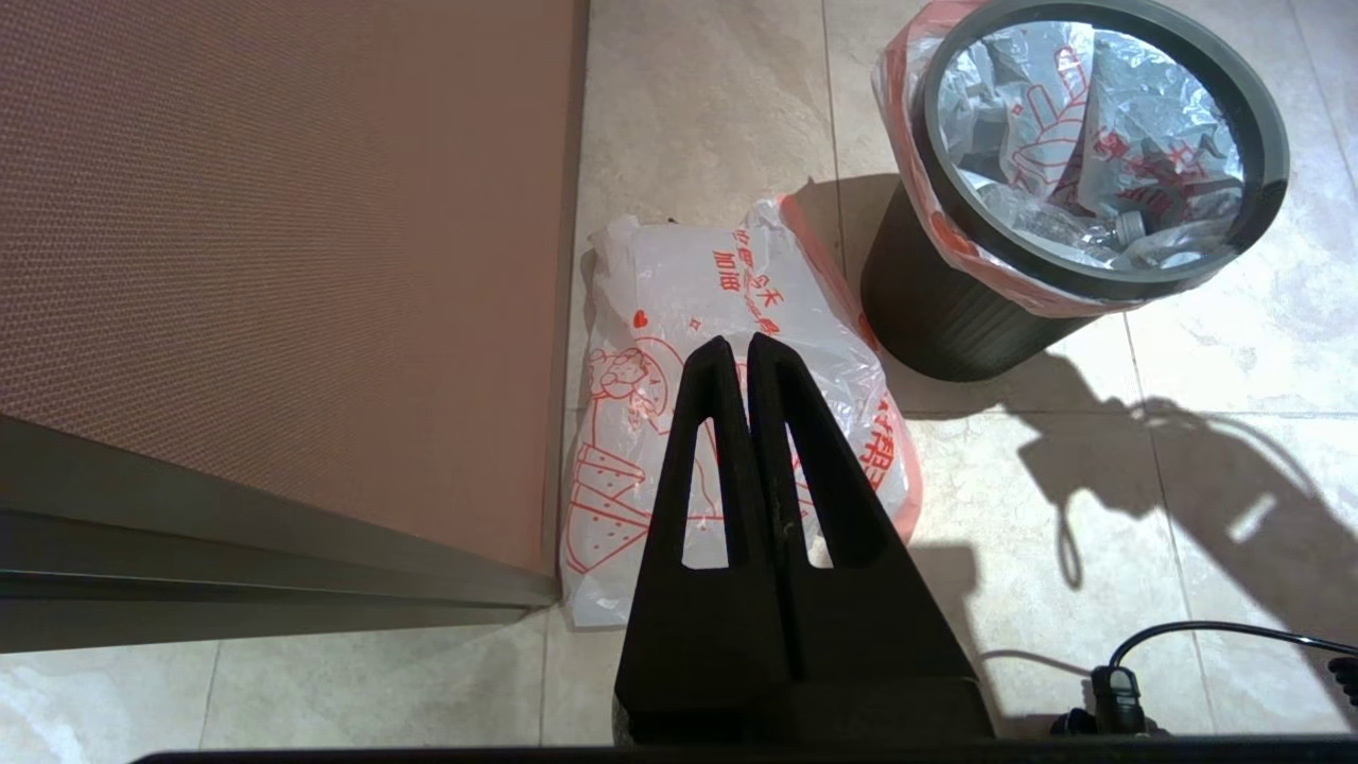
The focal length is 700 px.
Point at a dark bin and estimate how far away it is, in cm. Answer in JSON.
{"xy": [950, 325], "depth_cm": 59.4}
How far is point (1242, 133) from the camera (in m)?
0.504
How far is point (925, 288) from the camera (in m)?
0.581
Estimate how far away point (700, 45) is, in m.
0.876
